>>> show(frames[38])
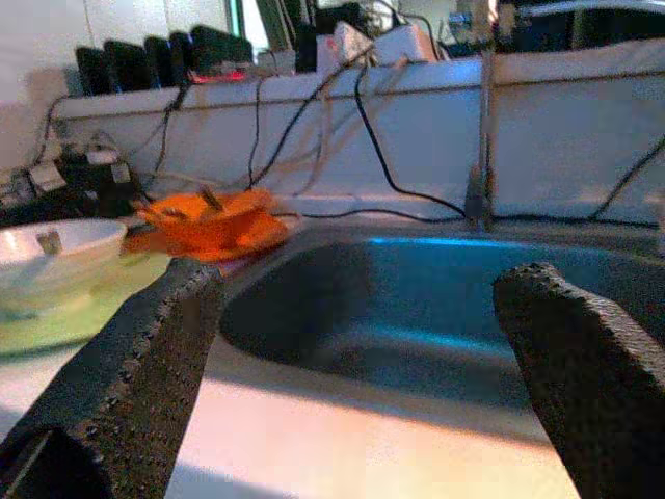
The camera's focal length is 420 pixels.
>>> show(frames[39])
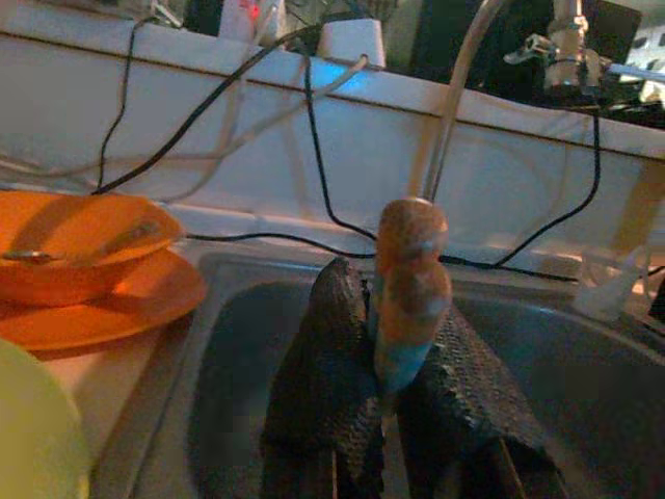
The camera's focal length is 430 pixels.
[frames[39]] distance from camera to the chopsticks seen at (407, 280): 6 cm
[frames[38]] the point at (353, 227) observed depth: 66 cm
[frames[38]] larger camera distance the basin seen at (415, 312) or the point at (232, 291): the basin seen at (415, 312)
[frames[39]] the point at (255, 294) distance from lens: 44 cm
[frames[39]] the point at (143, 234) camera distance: 37 cm
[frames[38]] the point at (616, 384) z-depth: 7 cm
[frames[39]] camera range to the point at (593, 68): 31 cm
